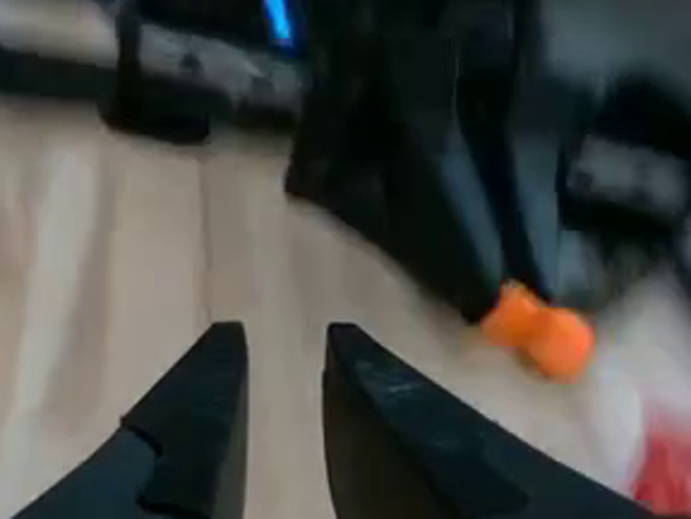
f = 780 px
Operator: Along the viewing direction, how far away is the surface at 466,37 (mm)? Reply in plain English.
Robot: The scene depth at the surface at 466,37 is 221 mm.
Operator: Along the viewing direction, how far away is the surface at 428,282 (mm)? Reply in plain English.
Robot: The scene depth at the surface at 428,282 is 192 mm.
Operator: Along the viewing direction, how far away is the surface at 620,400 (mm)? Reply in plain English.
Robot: The scene depth at the surface at 620,400 is 492 mm.
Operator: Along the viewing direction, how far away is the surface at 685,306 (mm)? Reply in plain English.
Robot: The scene depth at the surface at 685,306 is 597 mm.
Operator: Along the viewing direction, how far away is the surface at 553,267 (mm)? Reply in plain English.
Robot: The scene depth at the surface at 553,267 is 178 mm.
